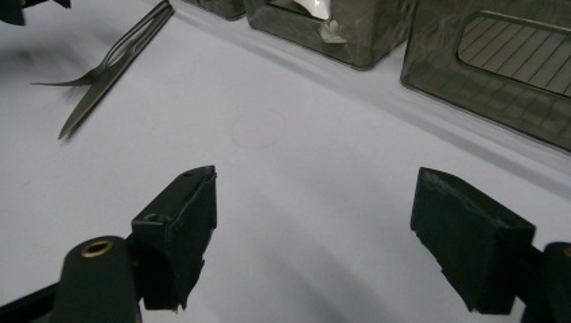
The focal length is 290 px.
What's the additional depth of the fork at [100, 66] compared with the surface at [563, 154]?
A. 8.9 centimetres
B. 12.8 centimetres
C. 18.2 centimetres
B

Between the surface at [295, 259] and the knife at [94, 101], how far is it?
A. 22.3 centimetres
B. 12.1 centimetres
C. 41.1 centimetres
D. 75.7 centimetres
A

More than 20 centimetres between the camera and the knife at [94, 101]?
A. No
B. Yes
B

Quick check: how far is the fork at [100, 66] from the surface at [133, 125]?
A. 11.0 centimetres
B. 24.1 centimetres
A

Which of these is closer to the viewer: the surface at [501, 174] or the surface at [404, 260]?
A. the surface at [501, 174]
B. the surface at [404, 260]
B

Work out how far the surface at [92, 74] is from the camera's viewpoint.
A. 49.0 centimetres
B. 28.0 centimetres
B

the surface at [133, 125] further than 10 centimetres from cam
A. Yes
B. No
A

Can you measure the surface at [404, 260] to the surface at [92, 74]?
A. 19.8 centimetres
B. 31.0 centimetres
B

